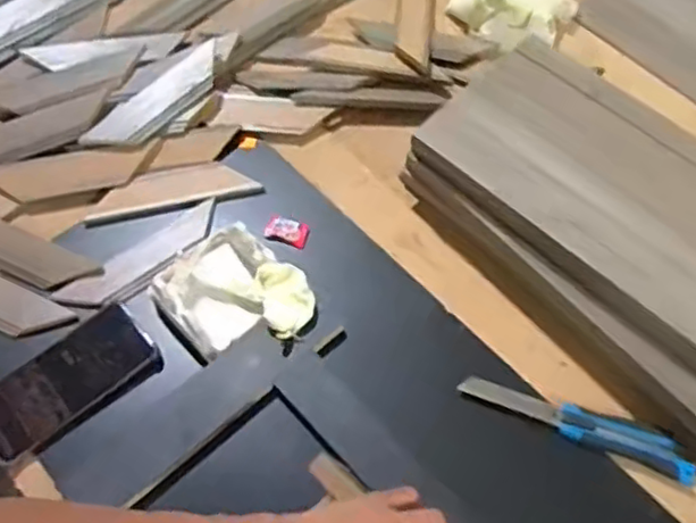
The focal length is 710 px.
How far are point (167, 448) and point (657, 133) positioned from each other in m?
0.537

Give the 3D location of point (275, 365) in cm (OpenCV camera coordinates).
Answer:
(-6.9, 9.8, 67.8)

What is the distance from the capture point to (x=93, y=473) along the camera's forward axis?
629 millimetres

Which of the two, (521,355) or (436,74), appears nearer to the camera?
(521,355)

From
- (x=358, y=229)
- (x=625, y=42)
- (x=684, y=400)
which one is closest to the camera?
(x=684, y=400)

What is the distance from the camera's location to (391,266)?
75.2 centimetres

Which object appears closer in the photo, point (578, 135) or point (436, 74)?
point (578, 135)

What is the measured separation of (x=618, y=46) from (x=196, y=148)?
547 mm

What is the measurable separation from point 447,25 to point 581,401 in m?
0.502

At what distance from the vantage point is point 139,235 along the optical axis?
754 mm

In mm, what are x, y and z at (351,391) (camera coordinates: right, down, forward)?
(3, 123, 677)

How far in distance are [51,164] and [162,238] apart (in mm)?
155

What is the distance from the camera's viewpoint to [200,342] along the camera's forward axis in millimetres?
681

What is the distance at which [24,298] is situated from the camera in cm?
71.6

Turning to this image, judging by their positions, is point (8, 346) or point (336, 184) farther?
point (336, 184)

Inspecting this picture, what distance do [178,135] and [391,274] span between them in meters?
0.283

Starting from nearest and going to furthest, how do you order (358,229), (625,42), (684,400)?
(684,400) < (358,229) < (625,42)

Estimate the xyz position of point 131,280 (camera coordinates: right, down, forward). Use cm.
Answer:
(-22.1, 1.9, 73.6)

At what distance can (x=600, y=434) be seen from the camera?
0.652 metres

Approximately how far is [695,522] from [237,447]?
41.0 centimetres

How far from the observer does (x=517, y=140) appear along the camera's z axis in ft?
2.202

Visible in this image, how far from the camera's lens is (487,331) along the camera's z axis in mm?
706

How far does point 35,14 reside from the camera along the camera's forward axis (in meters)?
0.836
